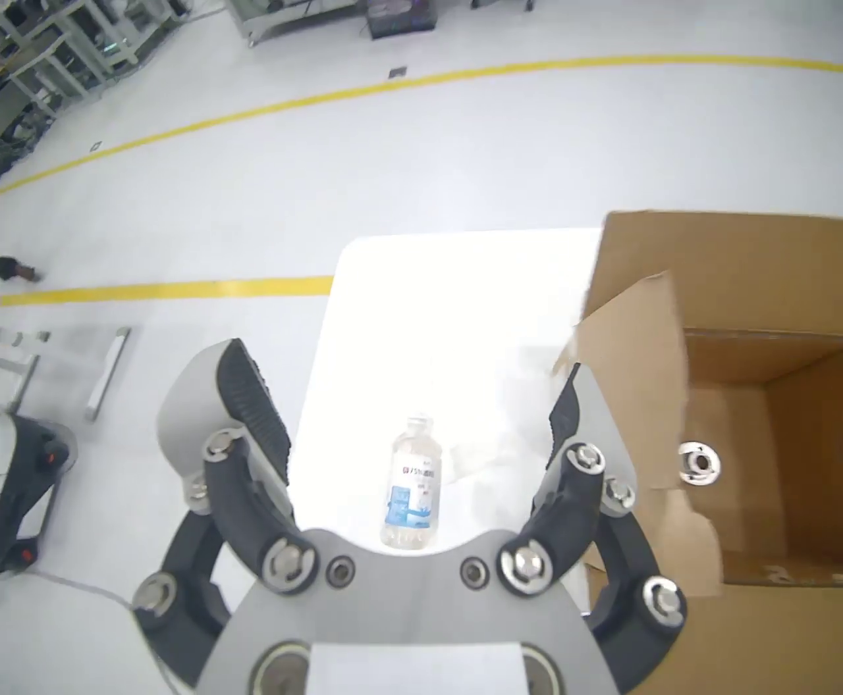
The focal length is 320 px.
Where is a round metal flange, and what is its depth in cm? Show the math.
Position in the image: (701, 462)
Edge pixels: (700, 442), (700, 486)
Apparent size = 486 - 442 = 44 px
Real size ≈ 5.6 cm
Depth = focal length × real size / apparent size = 320 × 5.6 / 44 = 40.7 cm
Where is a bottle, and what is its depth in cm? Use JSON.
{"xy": [411, 522], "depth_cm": 39.7}
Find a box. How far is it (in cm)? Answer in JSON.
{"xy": [709, 334], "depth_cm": 31.5}
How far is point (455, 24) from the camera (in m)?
1.977
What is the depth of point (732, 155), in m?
1.254
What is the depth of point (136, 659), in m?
0.973
